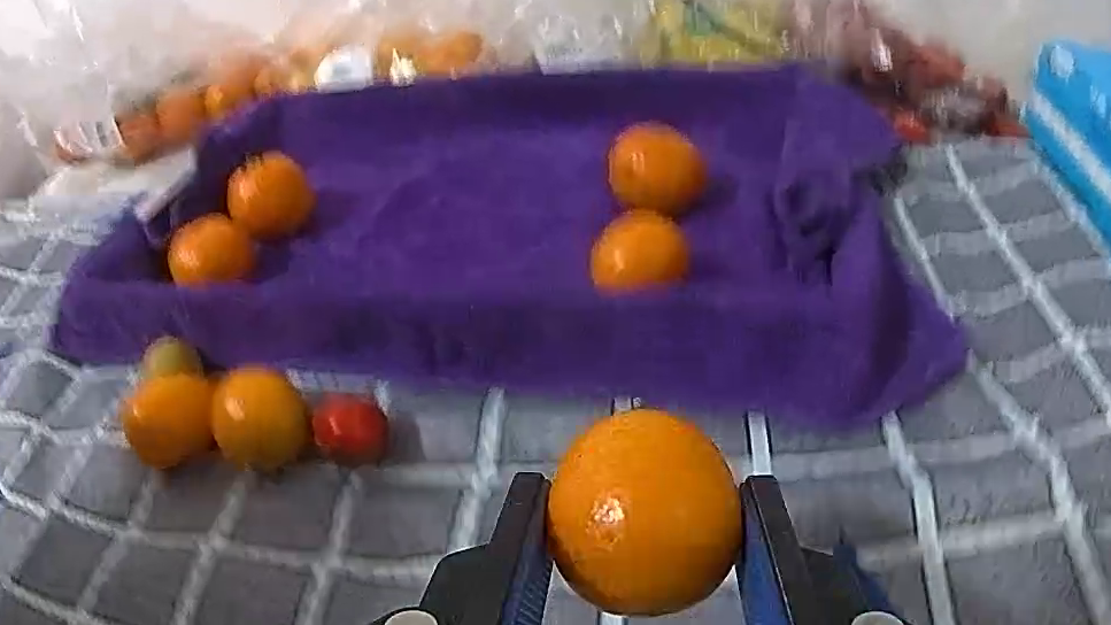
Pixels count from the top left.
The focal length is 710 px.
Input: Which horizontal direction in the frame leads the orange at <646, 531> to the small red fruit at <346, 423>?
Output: left
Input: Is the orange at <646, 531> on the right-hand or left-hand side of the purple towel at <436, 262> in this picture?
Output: right
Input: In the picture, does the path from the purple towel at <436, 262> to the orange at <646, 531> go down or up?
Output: down
